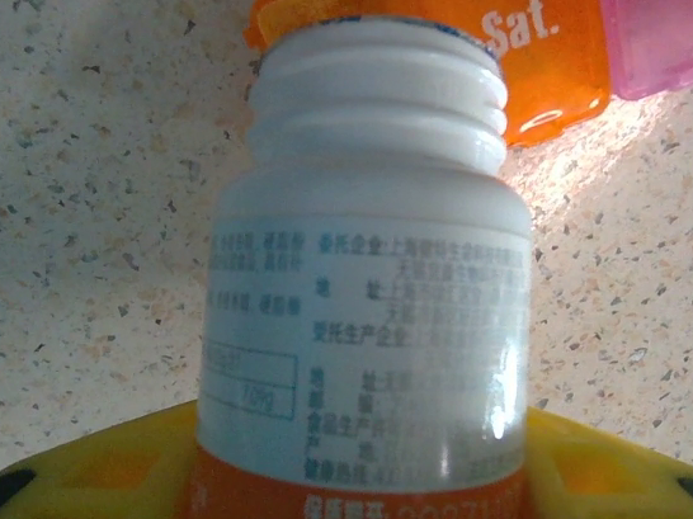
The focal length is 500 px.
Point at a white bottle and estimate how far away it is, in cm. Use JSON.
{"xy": [369, 305], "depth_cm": 5.4}
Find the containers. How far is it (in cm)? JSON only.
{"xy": [534, 39], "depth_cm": 8.3}
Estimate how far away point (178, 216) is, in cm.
11.3
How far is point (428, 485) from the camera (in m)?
0.05
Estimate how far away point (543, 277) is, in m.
0.13
